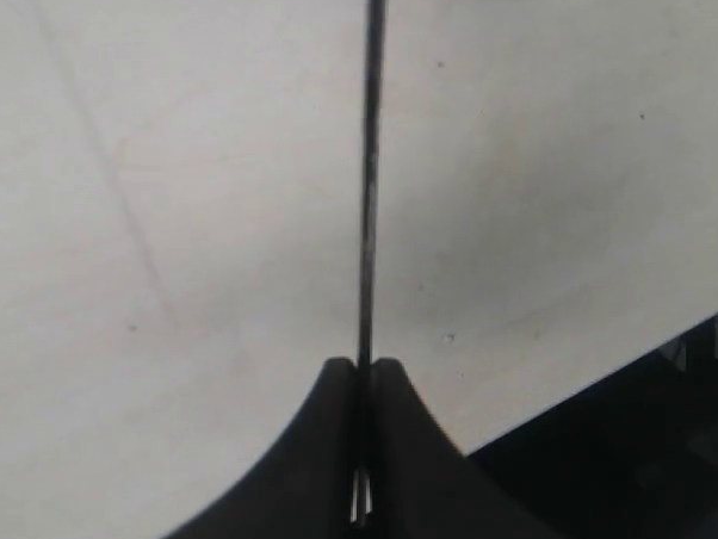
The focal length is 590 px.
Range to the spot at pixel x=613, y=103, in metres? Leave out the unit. 0.209
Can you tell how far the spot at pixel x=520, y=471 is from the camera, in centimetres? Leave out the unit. 23.7
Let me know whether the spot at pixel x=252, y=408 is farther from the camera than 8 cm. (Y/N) Y
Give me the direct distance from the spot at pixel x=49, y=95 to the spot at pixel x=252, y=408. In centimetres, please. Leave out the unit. 10.2
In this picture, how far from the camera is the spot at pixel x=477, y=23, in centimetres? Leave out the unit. 18.0
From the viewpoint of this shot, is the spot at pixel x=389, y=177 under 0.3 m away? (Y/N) Y
